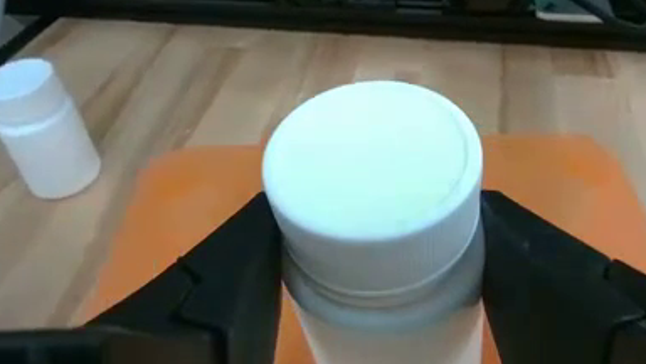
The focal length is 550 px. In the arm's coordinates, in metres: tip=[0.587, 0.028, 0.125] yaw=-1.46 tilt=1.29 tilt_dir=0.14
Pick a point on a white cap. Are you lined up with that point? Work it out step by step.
White cap: pixel (374, 182)
Going straight down, the gripper lands at: (389, 221)
Error right in the image ≈ -0.003 m
Error up in the image ≈ -0.002 m
Image right, in the arm's axes = (cos(yaw), sin(yaw)) = (cos(-1.46), sin(-1.46)) = (0.111, -0.994)
Image up, in the arm's axes = (-sin(yaw), cos(yaw)) = (0.994, 0.111)
Move = error right * image right + error up * image up = -0.003 * (0.111, -0.994) + (-0.002) * (0.994, 0.111) = (-0.002, 0.003) m
Goal = tip + move = (0.587, 0.028) + (-0.002, 0.003) = (0.585, 0.031) m
Length of the move = sqrt((-0.002)^2 + 0.003^2) = 0.004 m
Lined up (within 0.02 m)? 0.004 < 0.02, so yes
